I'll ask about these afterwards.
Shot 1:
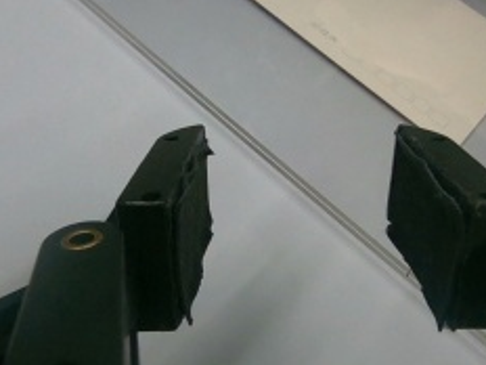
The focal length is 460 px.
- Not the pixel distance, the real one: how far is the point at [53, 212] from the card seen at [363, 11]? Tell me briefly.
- roughly 19.5 cm
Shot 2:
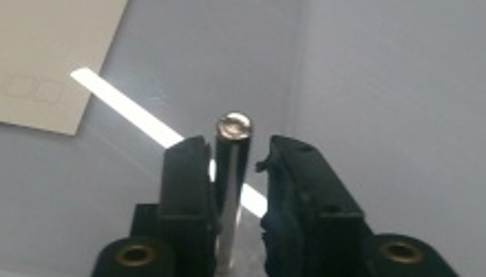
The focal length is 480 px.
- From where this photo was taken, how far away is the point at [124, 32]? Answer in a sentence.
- The camera is 17.8 cm from the point at [124, 32].
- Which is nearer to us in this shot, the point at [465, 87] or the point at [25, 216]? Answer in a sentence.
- I'd say the point at [25, 216].
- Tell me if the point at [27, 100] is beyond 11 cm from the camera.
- yes
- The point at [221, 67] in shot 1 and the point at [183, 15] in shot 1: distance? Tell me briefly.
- Looks like 3.6 cm.
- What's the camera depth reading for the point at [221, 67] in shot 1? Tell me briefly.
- 18.9 cm, roughly.
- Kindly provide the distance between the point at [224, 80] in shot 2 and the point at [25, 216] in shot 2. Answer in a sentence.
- It's about 8.0 cm.
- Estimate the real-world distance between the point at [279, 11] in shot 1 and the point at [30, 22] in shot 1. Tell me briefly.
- Around 11.2 cm.
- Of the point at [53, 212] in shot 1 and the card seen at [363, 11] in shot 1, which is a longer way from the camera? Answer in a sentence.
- The card seen at [363, 11] in shot 1 is the farther one.
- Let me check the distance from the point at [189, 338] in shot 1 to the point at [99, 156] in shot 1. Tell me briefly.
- Looks like 6.5 cm.
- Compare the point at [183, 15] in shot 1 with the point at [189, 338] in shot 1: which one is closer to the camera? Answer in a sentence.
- It looks like the point at [189, 338] in shot 1 is nearer.
